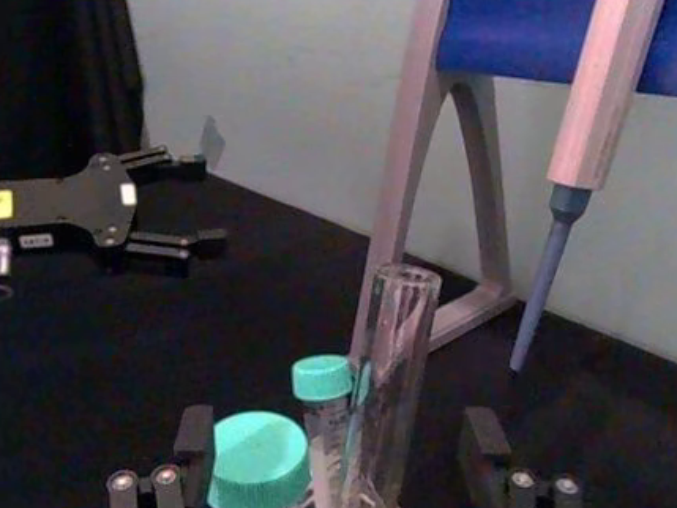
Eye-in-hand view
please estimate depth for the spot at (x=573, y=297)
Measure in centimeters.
I'd estimate 49.3 centimeters.
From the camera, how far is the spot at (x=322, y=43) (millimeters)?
624 millimeters, roughly.
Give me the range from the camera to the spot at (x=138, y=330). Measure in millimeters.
Around 486 millimeters.
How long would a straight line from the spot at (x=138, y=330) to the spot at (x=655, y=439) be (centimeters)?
roughly 36.4 centimeters
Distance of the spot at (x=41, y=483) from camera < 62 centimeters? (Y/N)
Y
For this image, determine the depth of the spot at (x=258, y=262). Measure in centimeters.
The depth is 60.0 centimeters.
